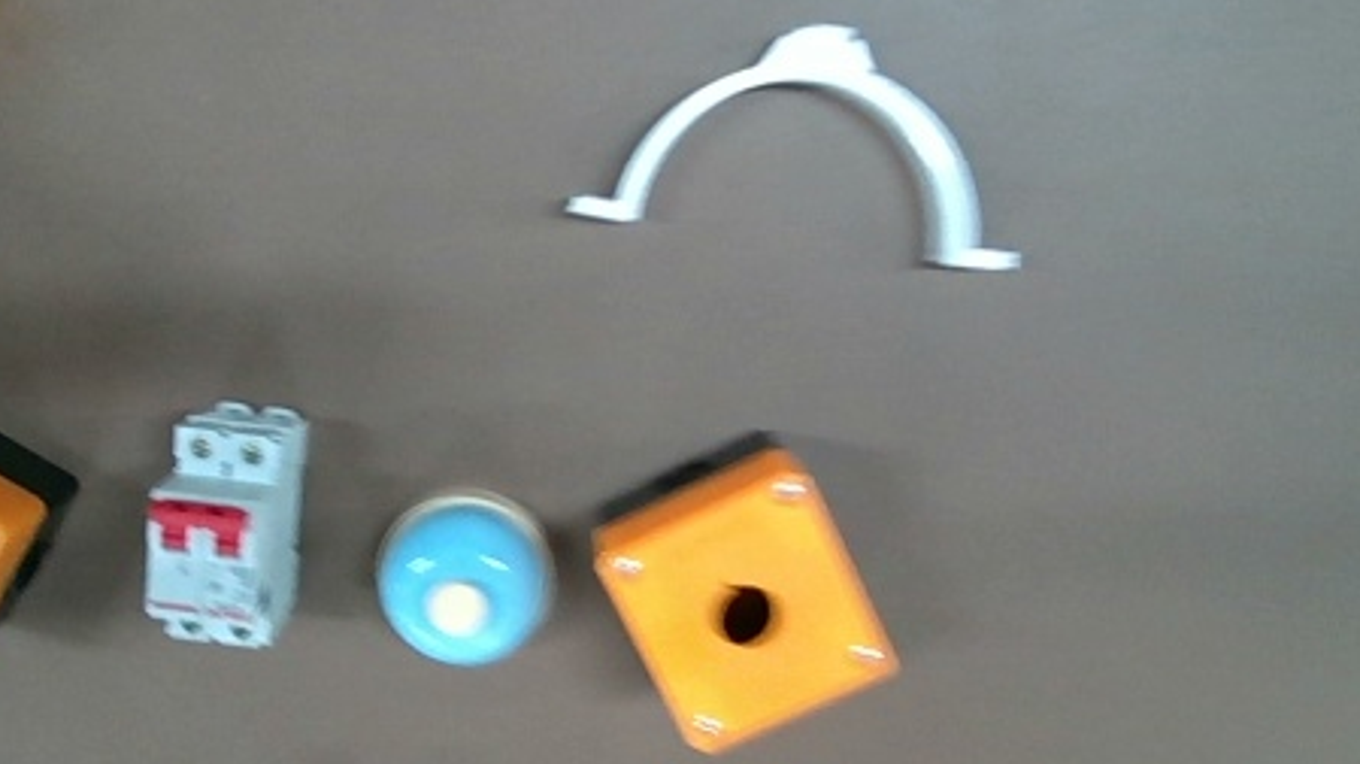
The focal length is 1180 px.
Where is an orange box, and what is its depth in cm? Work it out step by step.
Pixel: (725, 571)
Edge pixels: (637, 642), (842, 545)
Size in pixels = √((842 − 637)² + (642 − 545)²) = 227 px
Actual size ≈ 7.4 cm
Distance from the camera = focal length × actual size ÷ size in pixels = 1180 × 7.4 ÷ 227 = 38.5 cm
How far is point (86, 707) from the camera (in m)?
0.47
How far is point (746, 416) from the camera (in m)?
0.43
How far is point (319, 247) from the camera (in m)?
0.42
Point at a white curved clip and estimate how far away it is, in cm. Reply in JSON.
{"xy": [822, 56], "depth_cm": 39.4}
